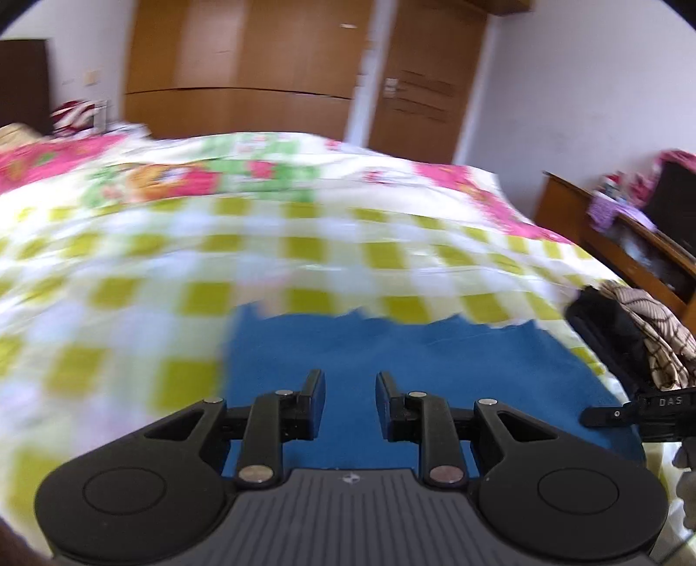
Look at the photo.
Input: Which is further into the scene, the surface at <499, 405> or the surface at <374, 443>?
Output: The surface at <374, 443>.
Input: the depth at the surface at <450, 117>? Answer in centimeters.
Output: About 259.4 centimetres.
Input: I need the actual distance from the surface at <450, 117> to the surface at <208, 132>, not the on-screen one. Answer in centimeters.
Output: About 213.0 centimetres.
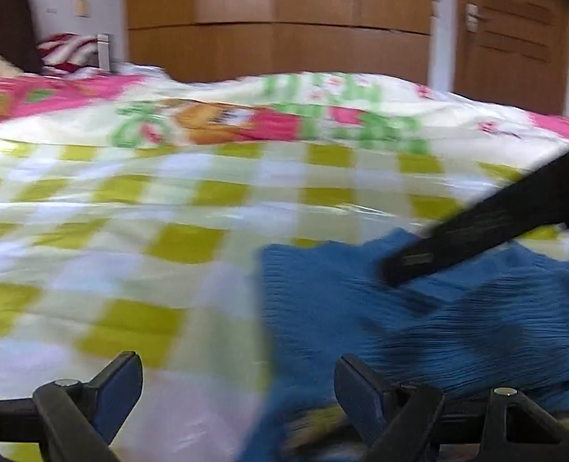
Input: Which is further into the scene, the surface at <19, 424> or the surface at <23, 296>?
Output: The surface at <23, 296>.
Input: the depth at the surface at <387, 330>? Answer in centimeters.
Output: About 25.0 centimetres.
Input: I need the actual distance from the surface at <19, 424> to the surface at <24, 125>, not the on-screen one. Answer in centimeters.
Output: About 63.9 centimetres.
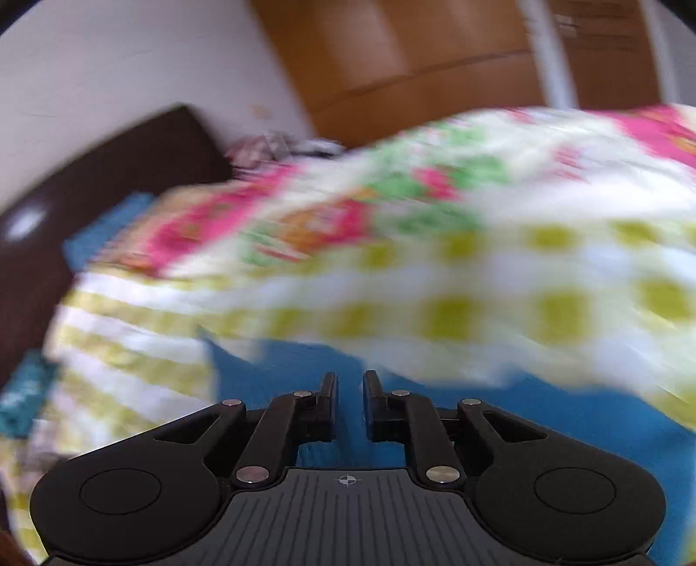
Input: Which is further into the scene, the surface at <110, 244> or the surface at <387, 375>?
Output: The surface at <110, 244>.
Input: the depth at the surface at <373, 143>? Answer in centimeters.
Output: About 209.1 centimetres.
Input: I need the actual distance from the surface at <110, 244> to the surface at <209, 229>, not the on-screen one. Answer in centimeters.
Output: About 36.3 centimetres.
